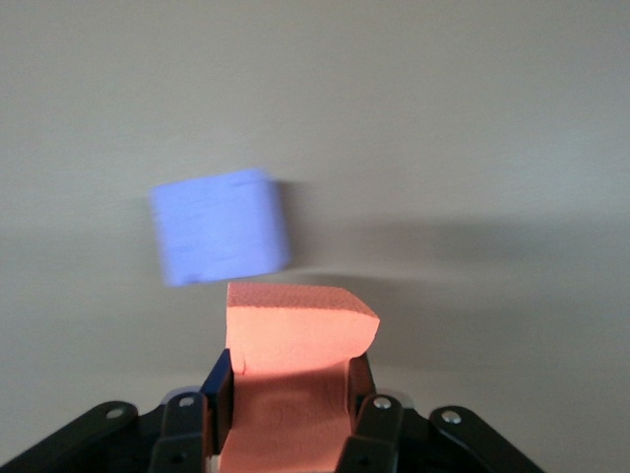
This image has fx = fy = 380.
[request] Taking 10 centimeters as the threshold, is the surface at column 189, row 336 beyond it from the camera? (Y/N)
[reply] Y
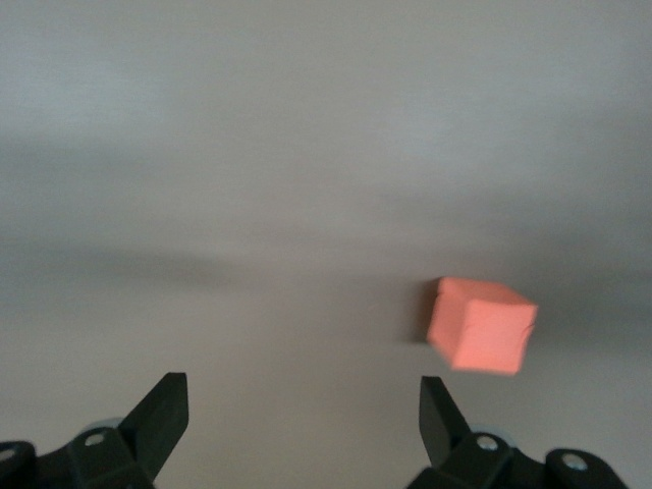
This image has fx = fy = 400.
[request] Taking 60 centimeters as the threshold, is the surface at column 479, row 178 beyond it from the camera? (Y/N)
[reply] N
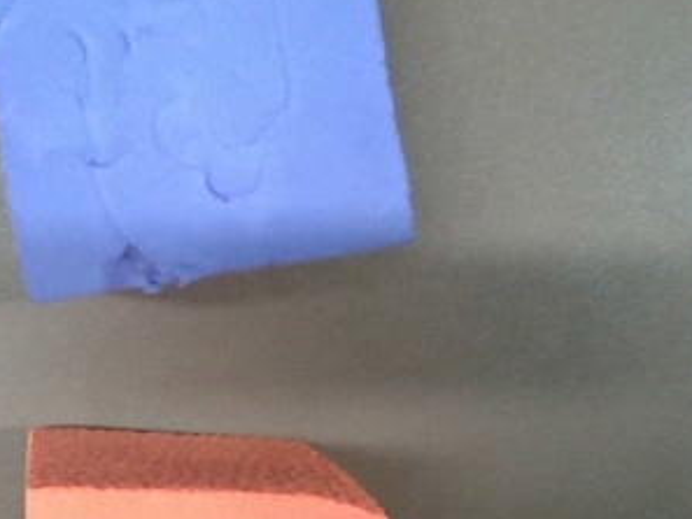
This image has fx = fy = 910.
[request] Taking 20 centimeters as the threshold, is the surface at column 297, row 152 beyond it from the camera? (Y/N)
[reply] N
